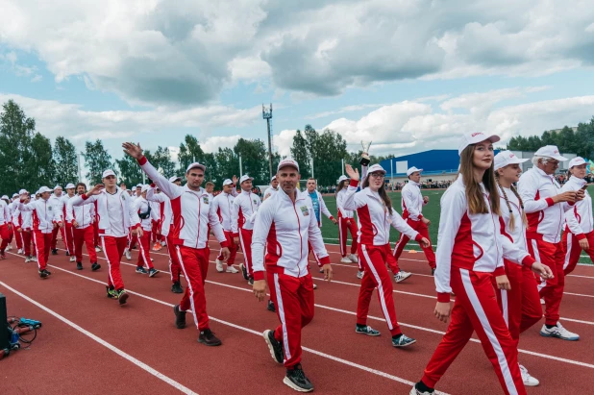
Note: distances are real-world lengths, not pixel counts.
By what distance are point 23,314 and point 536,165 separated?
841cm

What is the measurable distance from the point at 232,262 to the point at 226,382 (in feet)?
22.4

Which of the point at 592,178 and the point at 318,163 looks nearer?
the point at 592,178

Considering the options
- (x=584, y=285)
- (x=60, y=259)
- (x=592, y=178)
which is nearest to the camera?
(x=584, y=285)

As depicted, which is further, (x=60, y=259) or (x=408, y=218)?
(x=60, y=259)

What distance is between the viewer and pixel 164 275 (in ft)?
34.5

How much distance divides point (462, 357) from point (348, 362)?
49.6 inches

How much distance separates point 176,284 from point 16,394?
436 centimetres

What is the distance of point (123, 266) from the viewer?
1202cm

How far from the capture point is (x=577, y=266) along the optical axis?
9.51 m

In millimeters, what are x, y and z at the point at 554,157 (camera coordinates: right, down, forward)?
(3246, -510, 5359)

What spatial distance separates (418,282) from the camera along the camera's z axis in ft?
28.4

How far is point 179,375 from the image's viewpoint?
4547 millimetres

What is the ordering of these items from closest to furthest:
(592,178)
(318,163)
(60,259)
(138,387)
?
(138,387), (60,259), (592,178), (318,163)

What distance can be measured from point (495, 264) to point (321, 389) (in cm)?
206

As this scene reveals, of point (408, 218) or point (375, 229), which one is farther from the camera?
point (408, 218)

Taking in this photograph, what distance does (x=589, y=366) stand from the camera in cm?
436

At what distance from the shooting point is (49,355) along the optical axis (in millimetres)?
5281

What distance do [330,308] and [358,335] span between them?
4.63 ft

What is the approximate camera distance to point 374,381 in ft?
13.9

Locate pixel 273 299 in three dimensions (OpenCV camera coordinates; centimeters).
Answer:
(-24, 103, 428)

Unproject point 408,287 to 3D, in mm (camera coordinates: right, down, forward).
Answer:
(2141, 1742, 8188)

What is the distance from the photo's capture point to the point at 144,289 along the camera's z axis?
891cm
